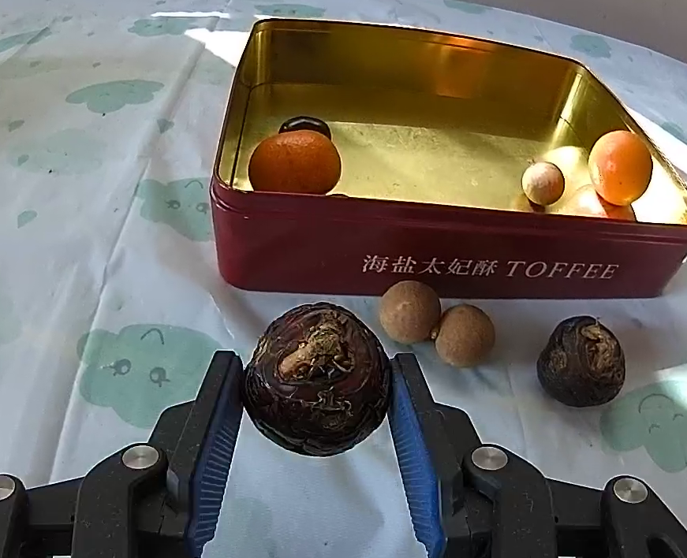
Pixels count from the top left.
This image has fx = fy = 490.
estimated 3D distance, point (x=352, y=370) to point (x=664, y=467) (cm): 16
sensor-to-point (x=513, y=378) distance (cm): 19
direct distance point (x=13, y=422)–point (x=401, y=99) (cm): 29
direct distance point (x=93, y=310)–point (x=513, y=378) (cm): 17
lens-to-point (x=352, y=370) distance (cm): 11
range to point (x=664, y=467) (cm): 16
point (x=361, y=308) camera range (cm): 20
